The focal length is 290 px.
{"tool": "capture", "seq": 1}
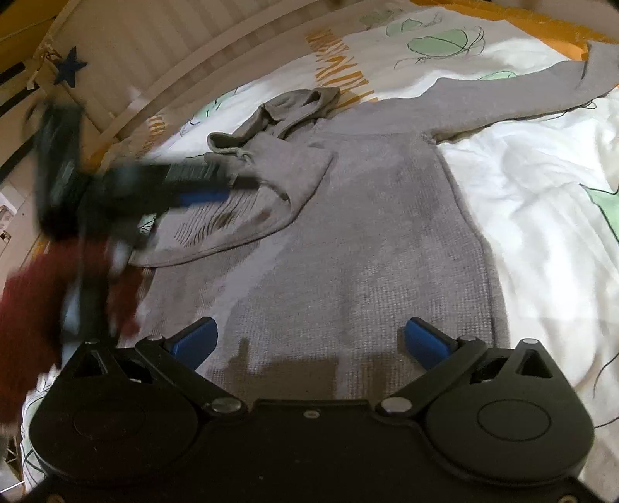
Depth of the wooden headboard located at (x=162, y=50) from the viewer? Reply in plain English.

Approximately 93.3 cm.

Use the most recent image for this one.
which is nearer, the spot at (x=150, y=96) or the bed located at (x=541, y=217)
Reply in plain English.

The bed located at (x=541, y=217), by the look of it.

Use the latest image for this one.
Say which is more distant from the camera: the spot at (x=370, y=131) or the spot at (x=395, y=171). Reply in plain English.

The farther one is the spot at (x=370, y=131).

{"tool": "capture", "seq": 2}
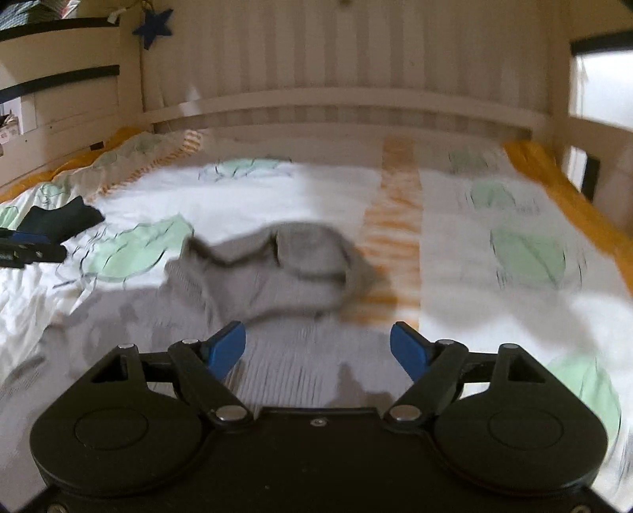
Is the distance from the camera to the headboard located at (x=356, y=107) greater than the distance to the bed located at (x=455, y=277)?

Yes

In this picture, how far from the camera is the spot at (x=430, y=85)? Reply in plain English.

Its depth is about 86.0 cm.

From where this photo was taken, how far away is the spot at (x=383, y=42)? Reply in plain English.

Looks like 82.5 cm.

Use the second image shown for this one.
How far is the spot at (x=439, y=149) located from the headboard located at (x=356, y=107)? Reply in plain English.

Roughly 34.7 cm.

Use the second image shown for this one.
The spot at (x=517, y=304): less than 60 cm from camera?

Yes

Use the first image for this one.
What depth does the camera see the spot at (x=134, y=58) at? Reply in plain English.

Roughly 92.7 cm from the viewpoint.

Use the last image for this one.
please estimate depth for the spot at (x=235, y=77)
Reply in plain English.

Somewhere near 102.6 cm.

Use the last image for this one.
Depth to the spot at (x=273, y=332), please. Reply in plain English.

Around 27.1 cm.

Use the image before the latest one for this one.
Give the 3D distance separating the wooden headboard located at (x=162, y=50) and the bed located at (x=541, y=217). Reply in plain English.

~147.7 cm

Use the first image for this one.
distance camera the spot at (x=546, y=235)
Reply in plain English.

Roughly 13.9 cm from the viewpoint.

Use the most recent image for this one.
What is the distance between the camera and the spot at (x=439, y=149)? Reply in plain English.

85.4 cm or so.

